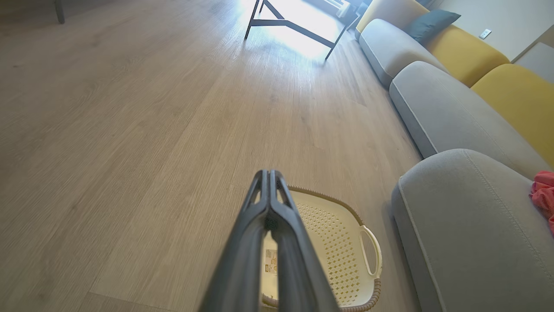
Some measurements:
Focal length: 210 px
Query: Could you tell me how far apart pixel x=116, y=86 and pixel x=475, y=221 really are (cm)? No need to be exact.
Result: 109 cm
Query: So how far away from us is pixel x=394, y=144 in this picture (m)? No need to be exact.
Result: 1.21 m
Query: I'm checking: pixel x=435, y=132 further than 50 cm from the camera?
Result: Yes
